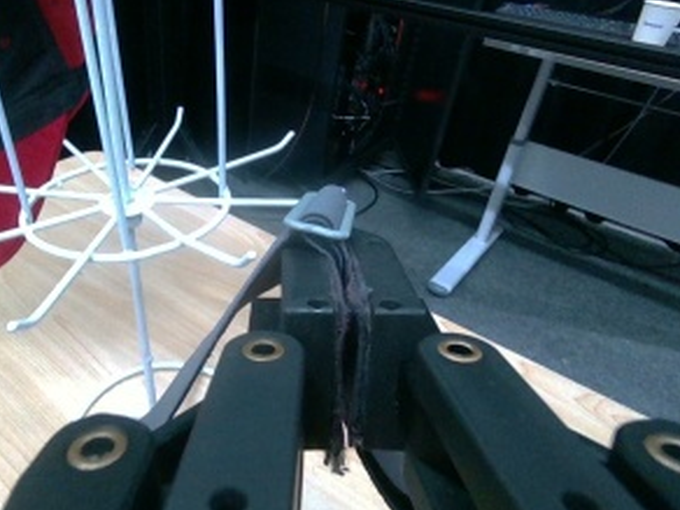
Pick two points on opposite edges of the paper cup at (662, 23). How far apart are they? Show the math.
Physical size ~ 6.7 cm
Opposite edges: (641, 16), (676, 28)
Size in the image = sqrt((676 - 641)**2 + (28 - 16)**2) = 37 px
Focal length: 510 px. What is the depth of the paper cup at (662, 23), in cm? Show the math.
Distance = focal length * physical size / size in the image = 510 * 6.7 / 37 = 92.4 cm
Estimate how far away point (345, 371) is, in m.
0.086
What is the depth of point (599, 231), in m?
1.861
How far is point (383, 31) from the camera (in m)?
1.876
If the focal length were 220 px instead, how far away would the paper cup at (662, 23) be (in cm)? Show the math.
Distance = focal length * physical size / size in the image = 220 * 6.7 / 37 = 39.8 cm
